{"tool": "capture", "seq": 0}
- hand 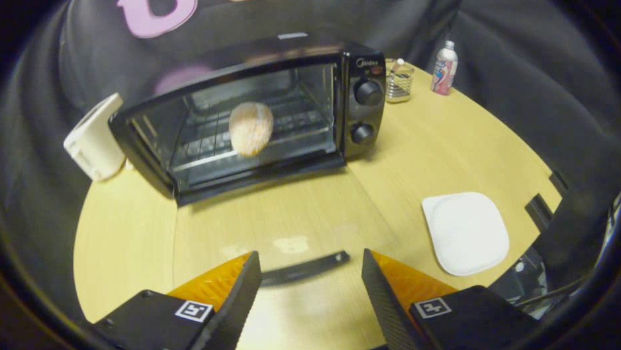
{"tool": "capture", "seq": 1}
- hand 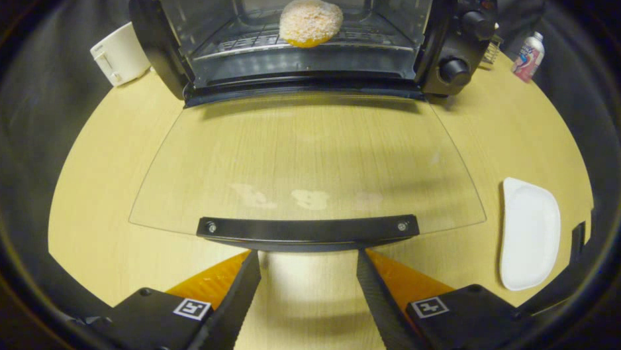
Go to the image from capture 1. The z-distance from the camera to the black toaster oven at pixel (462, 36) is 12.5cm.
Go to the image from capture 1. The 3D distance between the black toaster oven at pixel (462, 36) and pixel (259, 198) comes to 26.3cm.
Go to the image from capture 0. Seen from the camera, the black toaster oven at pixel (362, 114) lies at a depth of 27.4cm.
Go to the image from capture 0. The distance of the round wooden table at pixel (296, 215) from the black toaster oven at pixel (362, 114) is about 18.3cm.
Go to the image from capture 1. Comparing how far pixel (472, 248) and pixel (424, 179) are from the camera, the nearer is pixel (472, 248).
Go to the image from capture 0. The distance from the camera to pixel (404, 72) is 43.6cm.
